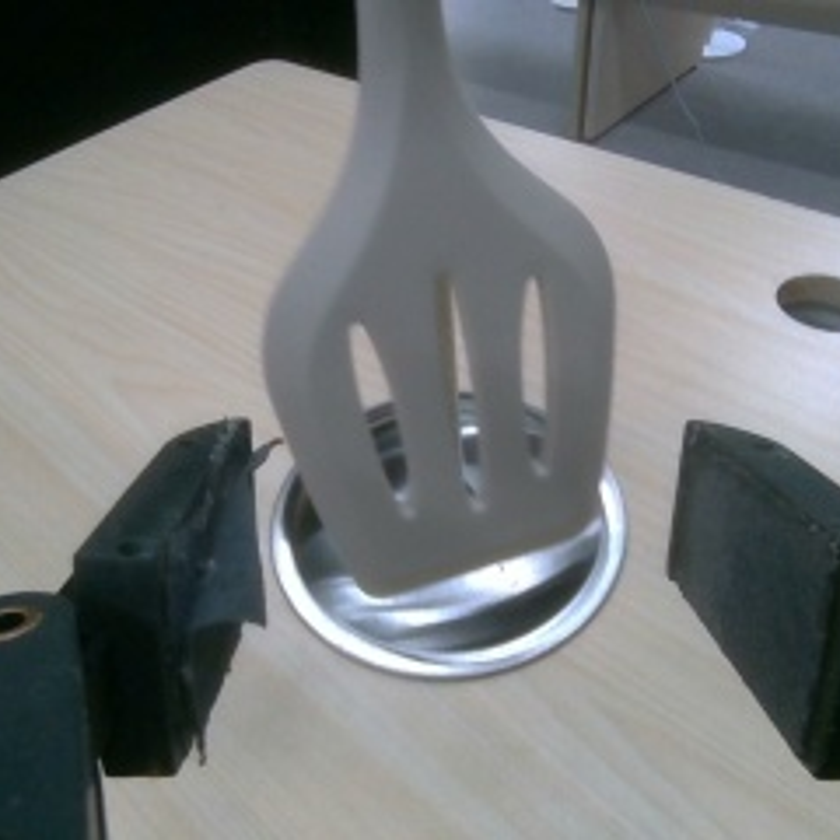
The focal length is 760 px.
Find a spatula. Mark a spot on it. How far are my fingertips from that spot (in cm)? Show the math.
Where the fingertips would meet: pixel (454, 464), depth: about 11.2 cm
Spatula: pixel (442, 236), depth: about 14.7 cm
Ahead = object depth - fingertip depth = 14.7 - 11.2 = 3.5 cm
Right of the fingertips: about 0.1 cm
Down from the fingertips: about -4.2 cm
Total distance = sqrt(ahead^2 + right^2 + down^2) = sqrt(3.5^2 + 0.1^2 + (-4.2)^2) = 5.5 cm
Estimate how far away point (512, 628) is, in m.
0.283
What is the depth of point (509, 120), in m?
2.100
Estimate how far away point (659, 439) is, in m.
0.345
